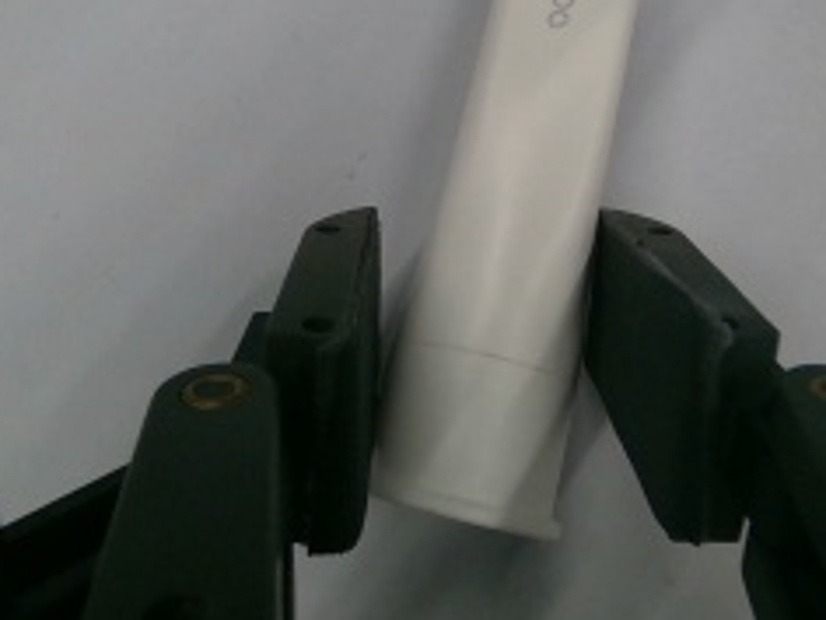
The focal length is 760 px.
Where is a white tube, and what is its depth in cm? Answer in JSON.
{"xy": [519, 197], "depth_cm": 8.8}
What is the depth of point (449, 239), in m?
0.088
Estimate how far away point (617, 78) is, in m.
0.092
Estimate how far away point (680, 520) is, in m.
0.078
